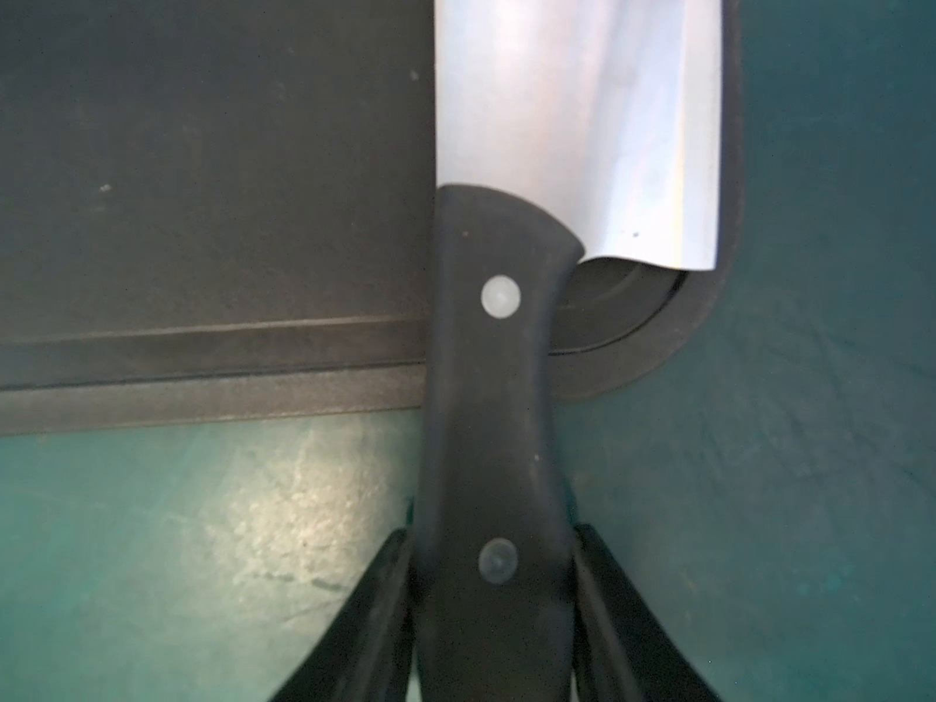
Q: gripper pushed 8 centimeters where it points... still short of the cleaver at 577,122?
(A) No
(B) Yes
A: (A) No
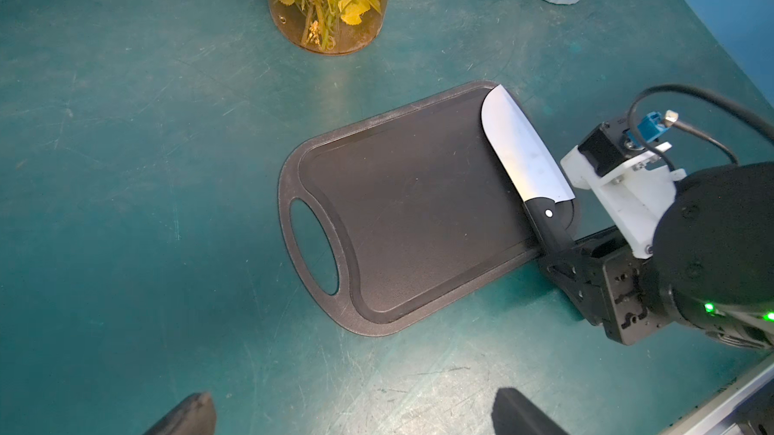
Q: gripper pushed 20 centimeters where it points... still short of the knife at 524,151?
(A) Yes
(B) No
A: (A) Yes
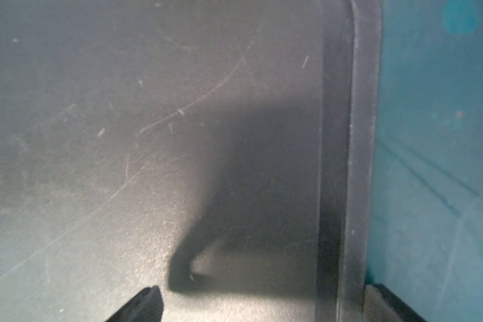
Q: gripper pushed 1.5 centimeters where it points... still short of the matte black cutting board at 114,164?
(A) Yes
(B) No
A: (A) Yes
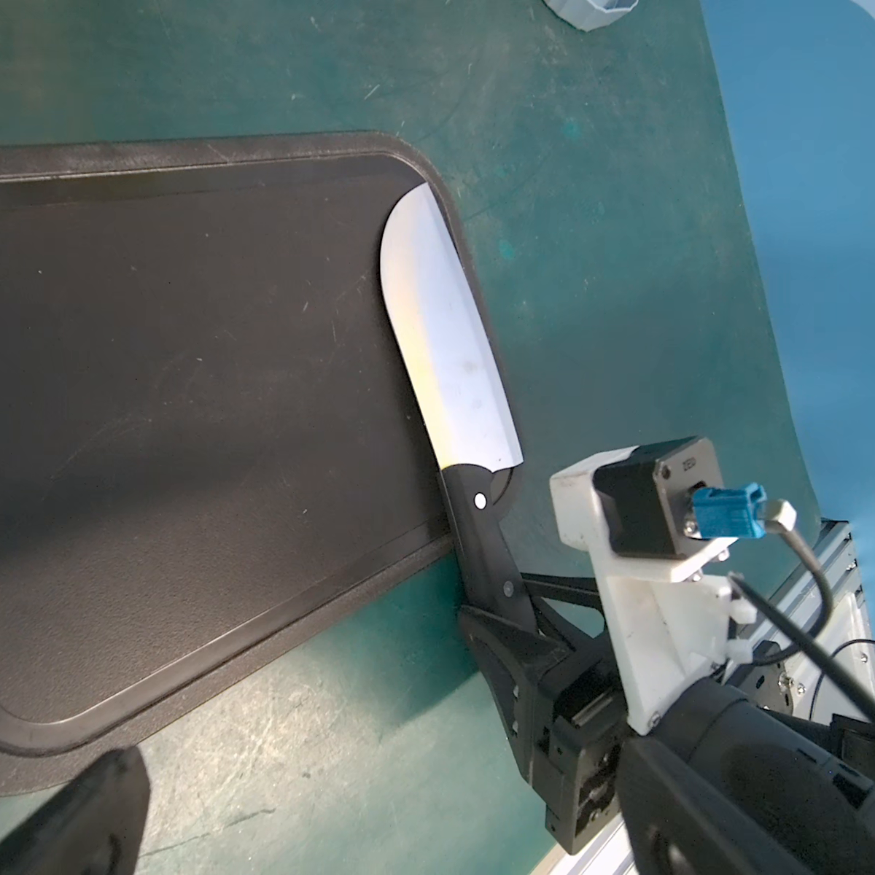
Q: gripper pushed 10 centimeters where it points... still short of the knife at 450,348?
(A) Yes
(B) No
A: (A) Yes
